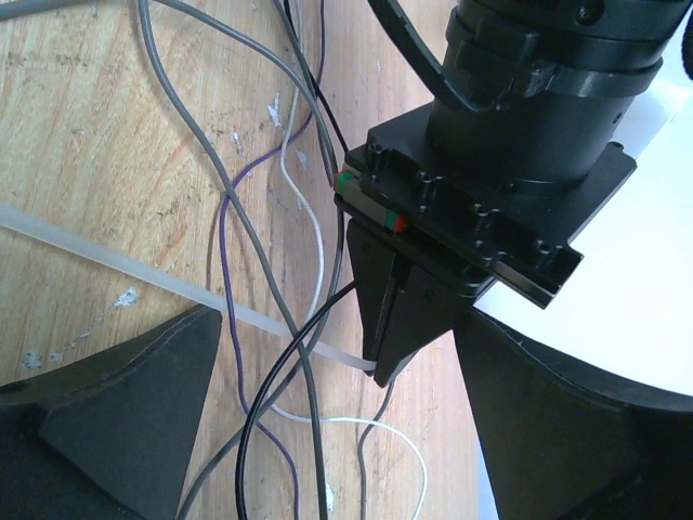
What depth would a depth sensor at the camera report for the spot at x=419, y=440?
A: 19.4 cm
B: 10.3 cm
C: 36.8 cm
C
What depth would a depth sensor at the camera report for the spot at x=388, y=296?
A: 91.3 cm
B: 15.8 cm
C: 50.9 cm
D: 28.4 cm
B
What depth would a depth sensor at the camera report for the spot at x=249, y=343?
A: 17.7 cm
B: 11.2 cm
A
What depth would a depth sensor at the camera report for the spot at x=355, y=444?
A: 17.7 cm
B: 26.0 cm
B
